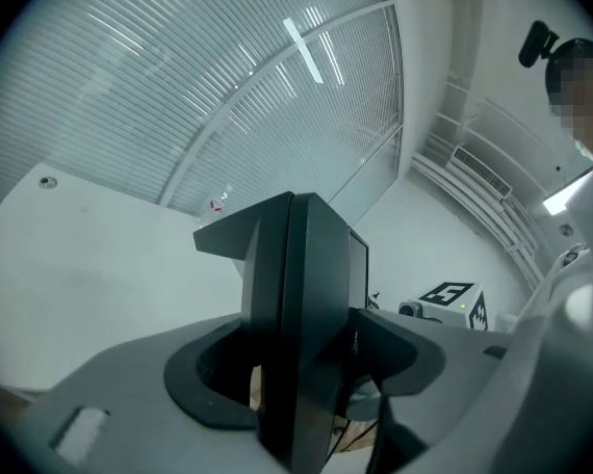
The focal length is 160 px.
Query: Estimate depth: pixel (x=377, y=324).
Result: 80 mm
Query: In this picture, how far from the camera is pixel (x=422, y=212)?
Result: 1972 mm
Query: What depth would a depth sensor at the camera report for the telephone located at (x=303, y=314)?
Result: 76 mm
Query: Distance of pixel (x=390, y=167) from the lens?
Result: 1721 mm
